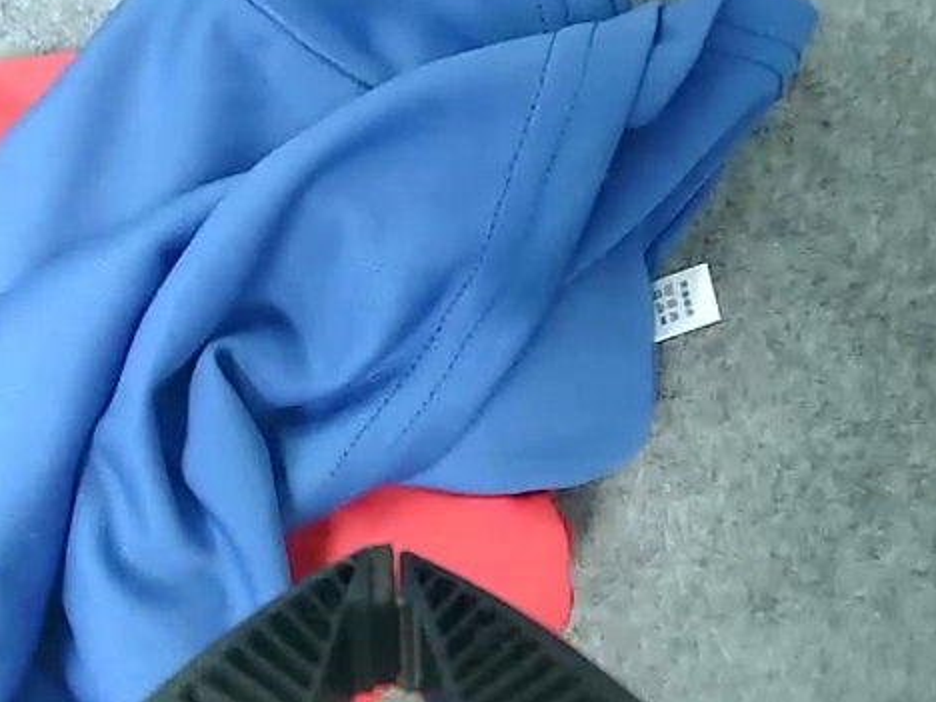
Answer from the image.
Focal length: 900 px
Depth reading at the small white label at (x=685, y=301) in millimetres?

205

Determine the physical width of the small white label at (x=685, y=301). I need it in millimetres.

14

